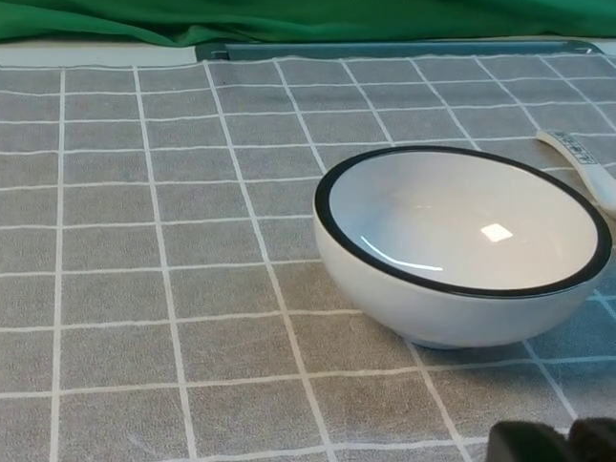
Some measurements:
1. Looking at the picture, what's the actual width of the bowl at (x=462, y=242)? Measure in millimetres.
108 mm
